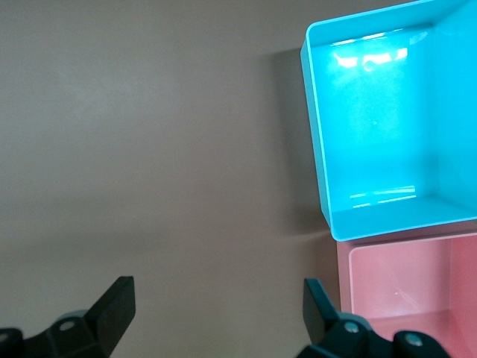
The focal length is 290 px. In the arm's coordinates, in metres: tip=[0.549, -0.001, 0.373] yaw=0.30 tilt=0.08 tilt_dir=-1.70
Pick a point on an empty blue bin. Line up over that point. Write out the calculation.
Empty blue bin: pixel (317, 134)
Where the gripper would land: (239, 174)
Gap right in the picture ≈ 0.123 m
Gap up in the picture ≈ 0.072 m
Picture right, in the arm's axes = (cos(yaw), sin(yaw)) = (cos(0.30), sin(0.30)) = (0.955, 0.296)
Picture up, in the arm's axes = (-sin(yaw), cos(yaw)) = (-0.296, 0.955)
Move = gap right × picture right + gap up × picture up = 0.123 × (0.955, 0.296) + 0.072 × (-0.296, 0.955) = (0.096, 0.105) m
New position = tip + move = (0.549, -0.001) + (0.096, 0.105) = (0.645, 0.104) m
Length of the move = √(0.096² + 0.105²) = 0.142 m
Lined up before moving (within 0.02 m)? 0.142 ≥ 0.02, so no
